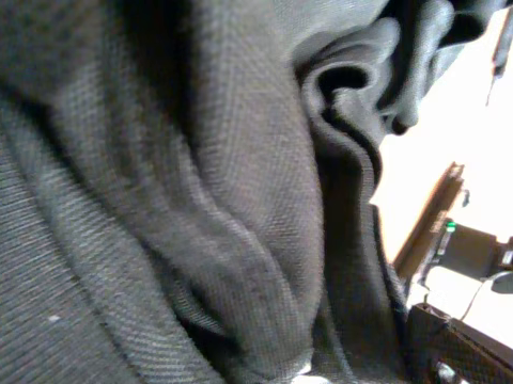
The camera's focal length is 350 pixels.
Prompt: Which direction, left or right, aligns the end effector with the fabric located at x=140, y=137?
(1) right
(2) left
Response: 2

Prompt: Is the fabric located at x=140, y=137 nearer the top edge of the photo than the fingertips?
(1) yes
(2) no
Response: 1

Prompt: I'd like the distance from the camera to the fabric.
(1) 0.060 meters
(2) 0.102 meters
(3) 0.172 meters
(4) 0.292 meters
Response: 1

